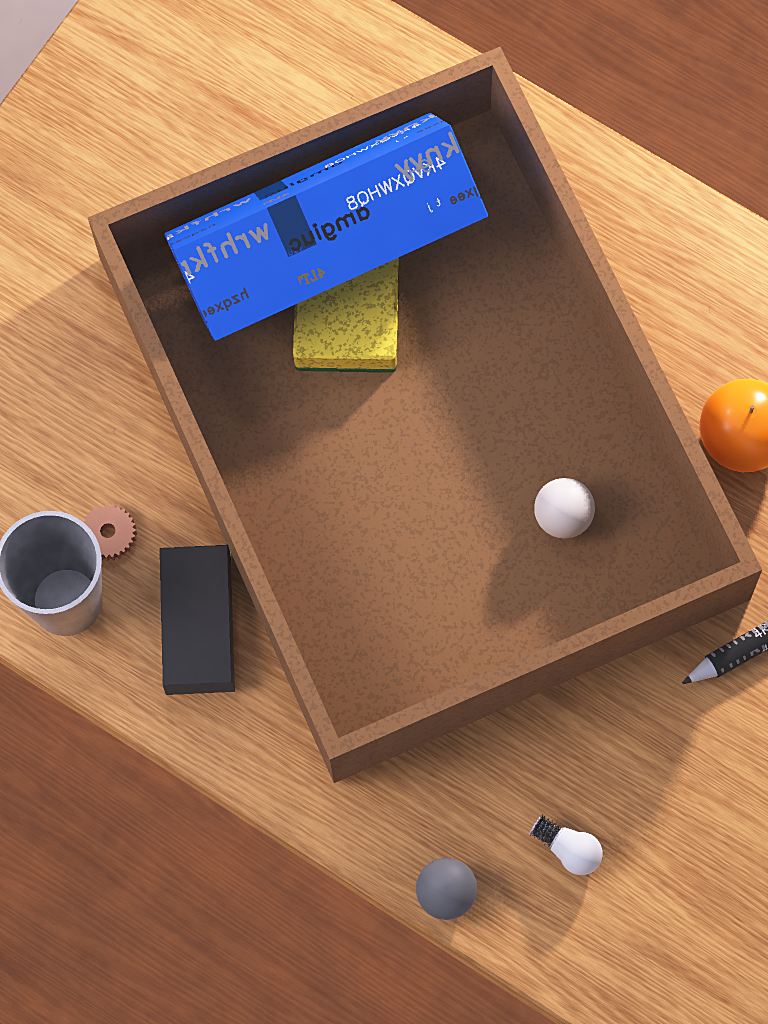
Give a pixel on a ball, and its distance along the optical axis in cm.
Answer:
(446,888), 183.8 cm

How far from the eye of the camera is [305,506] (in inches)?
76.72

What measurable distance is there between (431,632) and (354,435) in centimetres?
14.6

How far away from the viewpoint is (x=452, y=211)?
190.6 centimetres

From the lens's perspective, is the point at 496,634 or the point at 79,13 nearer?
the point at 496,634

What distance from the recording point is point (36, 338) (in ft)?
6.527

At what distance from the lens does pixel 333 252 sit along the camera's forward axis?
1900 millimetres

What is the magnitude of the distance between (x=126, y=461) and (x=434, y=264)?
0.250 m

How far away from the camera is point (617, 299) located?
191.0cm

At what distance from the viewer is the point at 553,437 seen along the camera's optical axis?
1.960m

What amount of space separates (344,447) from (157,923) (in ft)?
2.850

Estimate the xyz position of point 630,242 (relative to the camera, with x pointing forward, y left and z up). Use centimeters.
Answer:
(200.2, -16.9, 18.5)

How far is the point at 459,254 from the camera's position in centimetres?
199.9

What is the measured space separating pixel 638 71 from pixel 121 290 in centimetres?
114.2

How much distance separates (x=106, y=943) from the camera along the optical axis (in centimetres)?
269.2

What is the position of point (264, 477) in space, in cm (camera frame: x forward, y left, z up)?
(195.5, 8.0, 2.3)

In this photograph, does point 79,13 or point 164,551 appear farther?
point 79,13

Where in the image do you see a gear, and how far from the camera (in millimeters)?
[116,522], 1941 millimeters
